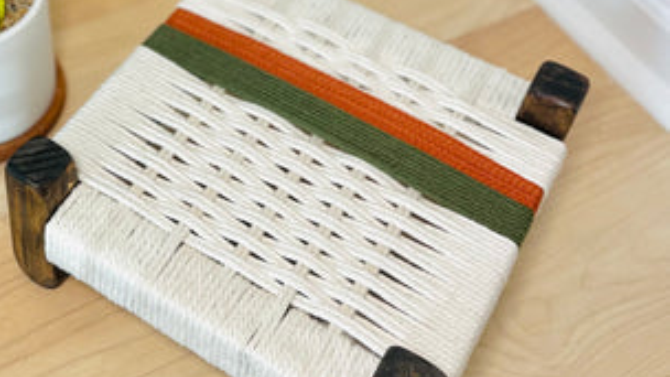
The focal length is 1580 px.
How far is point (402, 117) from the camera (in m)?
1.15
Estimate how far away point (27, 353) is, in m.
1.15
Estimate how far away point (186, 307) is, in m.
1.05
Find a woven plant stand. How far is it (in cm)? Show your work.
Location: (303, 197)
Edge pixels: (34, 139), (510, 263)
Apparent size = sqrt((510 - 34)**2 + (263 - 139)**2) = 492 px
Real size ~ 34.5 cm
Depth = focal length * real size / apparent size = 1580 * 34.5 / 492 = 110.8 cm
